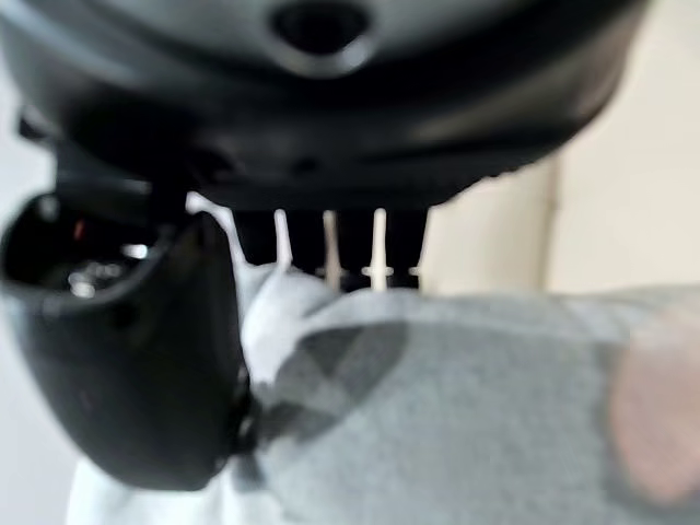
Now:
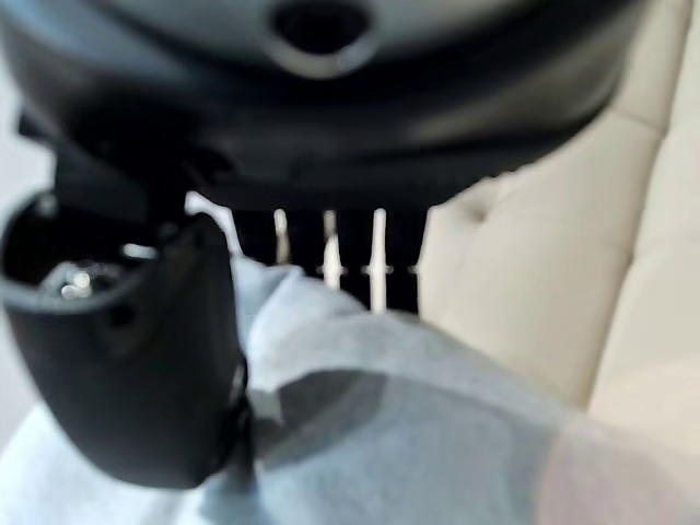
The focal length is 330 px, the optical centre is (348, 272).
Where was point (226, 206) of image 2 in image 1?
on the gripper
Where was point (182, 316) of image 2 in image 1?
on the gripper
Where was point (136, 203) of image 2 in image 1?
on the gripper
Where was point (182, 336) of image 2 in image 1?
on the gripper
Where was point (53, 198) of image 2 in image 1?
on the gripper
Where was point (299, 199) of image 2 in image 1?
on the gripper
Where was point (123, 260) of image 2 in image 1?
on the gripper
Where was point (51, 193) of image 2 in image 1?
on the gripper
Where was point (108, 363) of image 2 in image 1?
on the gripper
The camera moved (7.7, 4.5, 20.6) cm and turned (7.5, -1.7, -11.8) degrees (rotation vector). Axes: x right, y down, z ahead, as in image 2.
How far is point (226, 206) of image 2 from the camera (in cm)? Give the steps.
Same point in image 1: it moves with the camera, so can't triangulate
Depth ~ 7.5 cm
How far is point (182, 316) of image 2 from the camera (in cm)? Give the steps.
Same point in image 1: it moves with the camera, so can't triangulate
Depth ~ 7.0 cm
